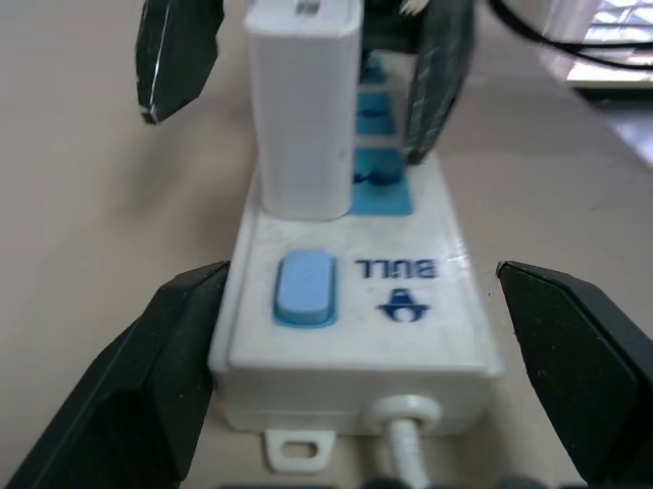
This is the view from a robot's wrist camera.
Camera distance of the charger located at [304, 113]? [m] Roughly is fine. That's 0.08 meters.
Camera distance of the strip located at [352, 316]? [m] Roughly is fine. That's 0.09 meters.
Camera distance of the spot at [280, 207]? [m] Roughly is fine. That's 0.10 meters.
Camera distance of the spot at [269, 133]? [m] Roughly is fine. That's 0.09 meters.
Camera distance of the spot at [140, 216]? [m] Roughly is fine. That's 0.15 meters.
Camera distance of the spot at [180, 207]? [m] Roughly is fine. That's 0.15 meters.
